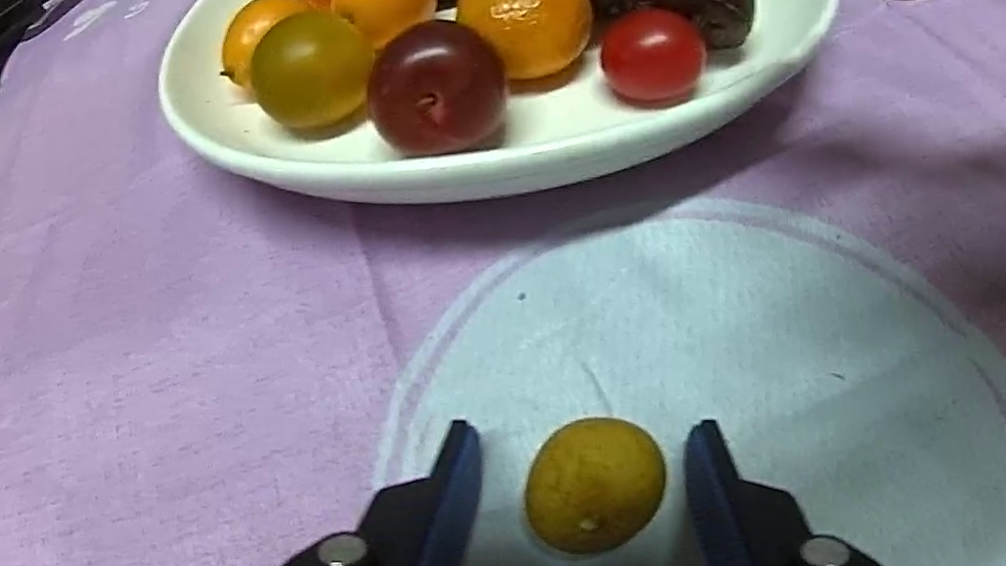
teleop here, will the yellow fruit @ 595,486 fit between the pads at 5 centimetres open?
yep
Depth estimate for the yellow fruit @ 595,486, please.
0.103 metres
